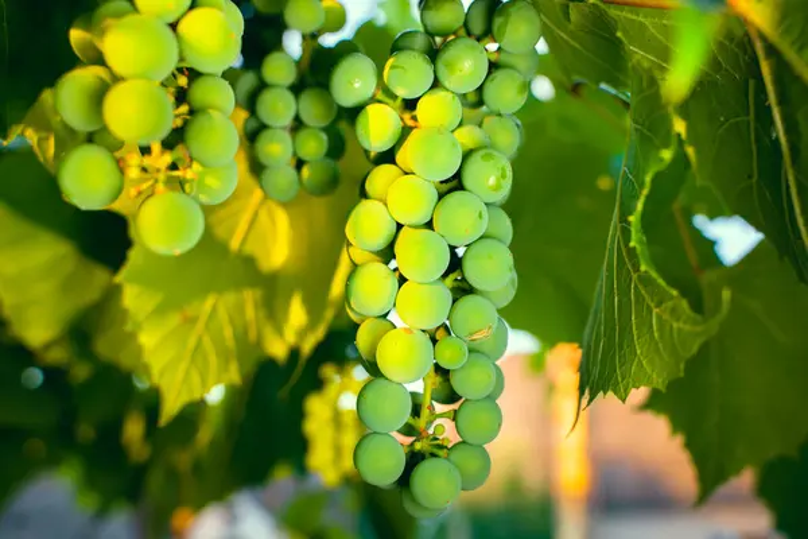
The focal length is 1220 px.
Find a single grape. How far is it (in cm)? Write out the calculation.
Pixel: (140, 47)
Opposite edges: (104, 39), (178, 57)
Apparent span = √((178 − 104)² + (57 − 39)²) = 76 px
Physical span ≈ 1.4 cm
Depth = focal length × physical span / apparent span = 1220 × 1.4 / 76 = 22.5 cm
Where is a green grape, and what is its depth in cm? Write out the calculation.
Pixel: (138, 112)
Opposite edges: (104, 99), (171, 124)
Apparent span = √((171 − 104)² + (124 − 99)²) = 72 px
Physical span ≈ 1.4 cm
Depth = focal length × physical span / apparent span = 1220 × 1.4 / 72 = 23.7 cm
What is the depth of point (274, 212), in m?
0.343
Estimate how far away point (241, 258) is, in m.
0.343
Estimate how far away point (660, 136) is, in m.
0.287
